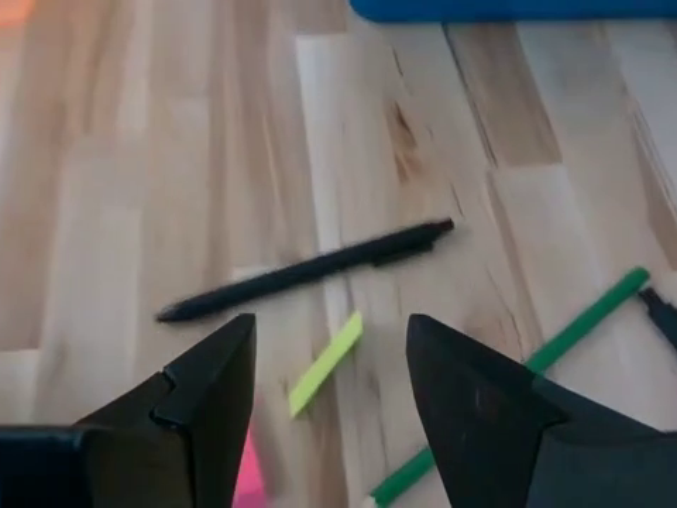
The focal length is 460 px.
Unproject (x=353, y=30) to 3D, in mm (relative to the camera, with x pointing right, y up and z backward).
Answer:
(8, 136, -281)

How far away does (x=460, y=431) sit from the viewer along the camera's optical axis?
0.268 feet

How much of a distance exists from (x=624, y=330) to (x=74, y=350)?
25.2 cm

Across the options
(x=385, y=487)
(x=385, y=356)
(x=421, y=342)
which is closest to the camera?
(x=421, y=342)

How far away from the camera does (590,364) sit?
0.211 meters

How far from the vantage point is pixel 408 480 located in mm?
184

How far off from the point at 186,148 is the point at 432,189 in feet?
0.434

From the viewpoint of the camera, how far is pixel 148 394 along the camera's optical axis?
6.4cm

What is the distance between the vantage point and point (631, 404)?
0.206 meters

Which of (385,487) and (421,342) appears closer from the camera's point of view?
(421,342)

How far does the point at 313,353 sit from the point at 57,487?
0.572 feet

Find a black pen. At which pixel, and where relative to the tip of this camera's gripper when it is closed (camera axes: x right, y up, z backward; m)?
[308, 268], offset (-0.015, 0.013, -0.102)

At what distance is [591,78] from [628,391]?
0.574 ft

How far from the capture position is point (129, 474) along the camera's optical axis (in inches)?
1.52

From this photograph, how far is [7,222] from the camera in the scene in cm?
21.9

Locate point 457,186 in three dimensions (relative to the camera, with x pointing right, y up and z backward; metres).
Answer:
(0.061, 0.035, -0.242)

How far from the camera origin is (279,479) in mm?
185

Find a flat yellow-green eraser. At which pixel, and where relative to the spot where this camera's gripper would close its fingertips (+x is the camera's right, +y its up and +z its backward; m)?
[326, 361], offset (-0.005, -0.024, -0.076)

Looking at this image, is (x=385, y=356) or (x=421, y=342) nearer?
(x=421, y=342)
